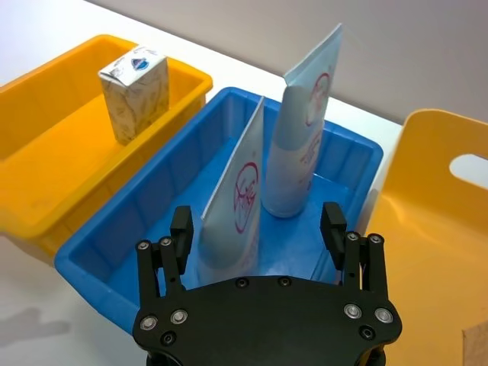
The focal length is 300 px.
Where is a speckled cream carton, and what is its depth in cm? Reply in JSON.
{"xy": [134, 80], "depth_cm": 26.6}
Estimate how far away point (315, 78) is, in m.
0.177
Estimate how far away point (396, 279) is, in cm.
27.4
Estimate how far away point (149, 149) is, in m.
0.272
